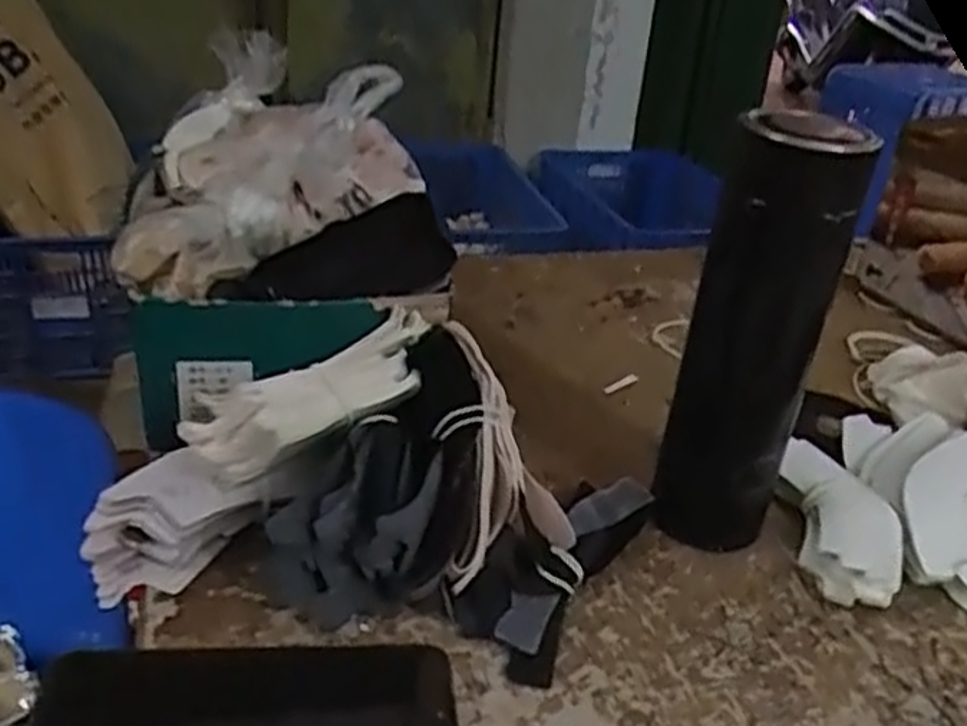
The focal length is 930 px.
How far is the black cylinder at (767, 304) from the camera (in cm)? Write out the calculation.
Edges: (814, 113), (708, 551)
True size ≈ 22.8 cm
Size in the image = √((814 - 708)² + (551 - 113)²) = 451 px
Depth = focal length · true size / size in the image = 930 · 22.8 / 451 = 47.0 cm
